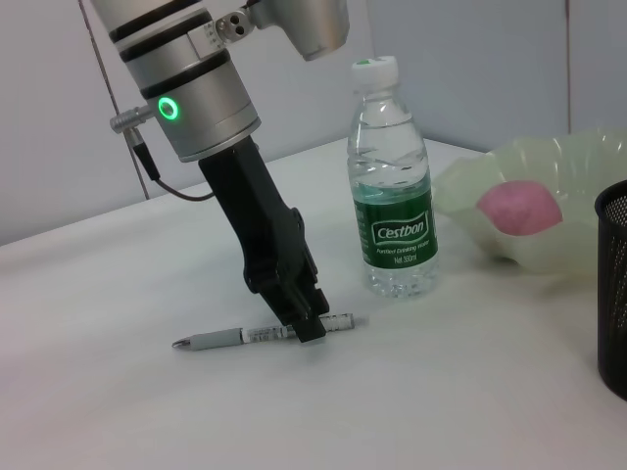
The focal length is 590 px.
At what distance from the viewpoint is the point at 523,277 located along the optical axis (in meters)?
0.462

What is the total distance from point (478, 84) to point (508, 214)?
0.317 metres

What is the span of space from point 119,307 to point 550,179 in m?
0.419

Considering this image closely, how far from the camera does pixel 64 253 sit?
695 millimetres

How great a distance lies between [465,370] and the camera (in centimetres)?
37.4

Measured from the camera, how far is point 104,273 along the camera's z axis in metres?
0.620

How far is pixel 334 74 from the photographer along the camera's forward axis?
2.982 ft

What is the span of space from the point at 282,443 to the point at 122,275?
32.6cm

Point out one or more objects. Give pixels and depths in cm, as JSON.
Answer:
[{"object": "pen", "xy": [260, 335], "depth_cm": 44.5}]

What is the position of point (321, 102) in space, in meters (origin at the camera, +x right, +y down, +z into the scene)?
(0.003, -0.207, 0.913)

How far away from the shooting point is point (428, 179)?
0.438 meters

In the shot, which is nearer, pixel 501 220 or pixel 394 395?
pixel 394 395

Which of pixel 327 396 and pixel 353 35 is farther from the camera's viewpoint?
pixel 353 35

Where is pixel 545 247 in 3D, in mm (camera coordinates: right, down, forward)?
(157, 8, 417)

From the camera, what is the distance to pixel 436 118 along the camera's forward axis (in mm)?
832

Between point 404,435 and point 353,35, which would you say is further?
point 353,35

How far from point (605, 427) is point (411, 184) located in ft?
0.642

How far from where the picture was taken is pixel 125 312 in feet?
1.737
